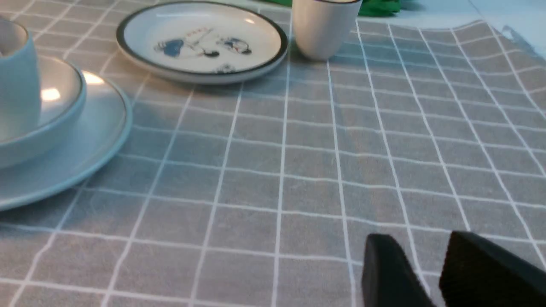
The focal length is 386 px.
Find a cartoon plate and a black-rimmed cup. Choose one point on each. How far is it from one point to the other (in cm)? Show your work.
Cartoon plate: at (201, 38), depth ≈ 47.3 cm
Black-rimmed cup: at (323, 29), depth ≈ 43.3 cm
Offset across the image ≈ 14.5 cm
Depth offset = 47.3 − 43.3 = 4.0 cm
Distance = √(offset across the image² + depth offset²) = √(14.5² + 4.0²) = 15.0 cm
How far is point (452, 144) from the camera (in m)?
0.38
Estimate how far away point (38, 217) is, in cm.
26.1
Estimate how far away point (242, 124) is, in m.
0.36
